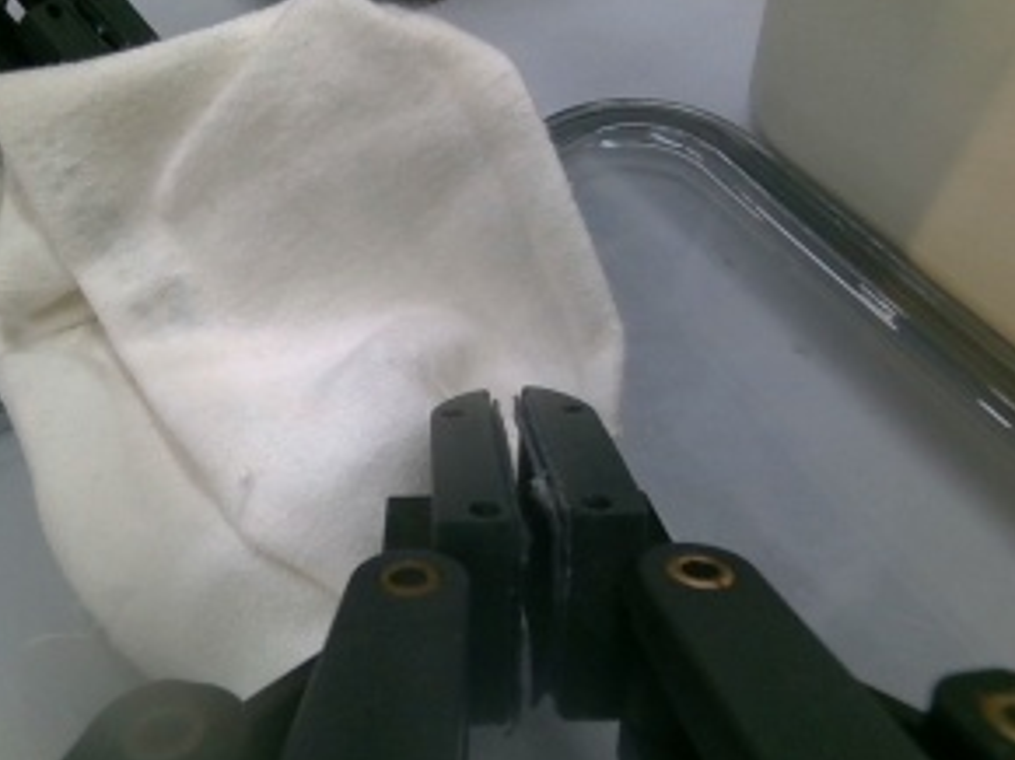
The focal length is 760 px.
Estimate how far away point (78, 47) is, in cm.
14.0
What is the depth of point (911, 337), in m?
0.131
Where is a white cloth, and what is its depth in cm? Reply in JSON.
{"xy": [295, 288], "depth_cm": 10.8}
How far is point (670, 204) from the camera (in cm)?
15.2
